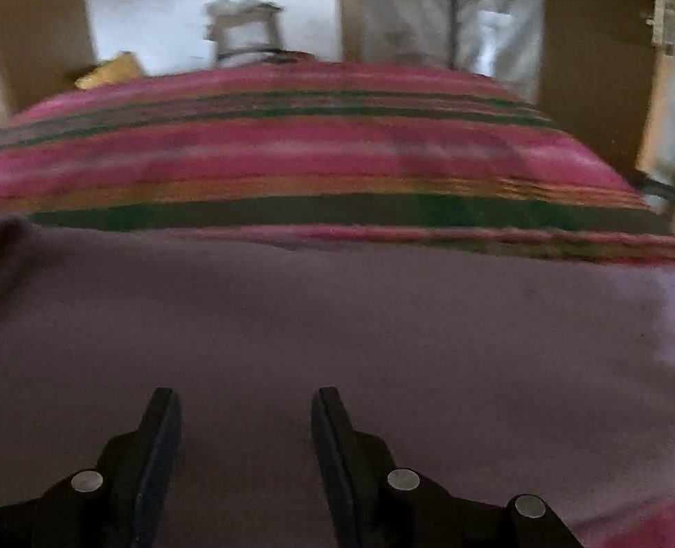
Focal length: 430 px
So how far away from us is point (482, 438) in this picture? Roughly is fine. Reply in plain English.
In this image, the depth of point (482, 438) is roughly 13 centimeters.
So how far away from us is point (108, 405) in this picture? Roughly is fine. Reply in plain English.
In this image, the depth of point (108, 405) is roughly 12 centimeters.
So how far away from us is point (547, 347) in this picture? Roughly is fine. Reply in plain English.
In this image, the depth of point (547, 347) is roughly 16 centimeters.
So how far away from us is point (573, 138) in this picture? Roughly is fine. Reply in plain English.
In this image, the depth of point (573, 138) is roughly 40 centimeters.
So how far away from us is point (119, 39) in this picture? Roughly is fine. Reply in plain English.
In this image, the depth of point (119, 39) is roughly 130 centimeters.
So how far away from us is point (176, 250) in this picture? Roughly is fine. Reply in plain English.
In this image, the depth of point (176, 250) is roughly 18 centimeters.
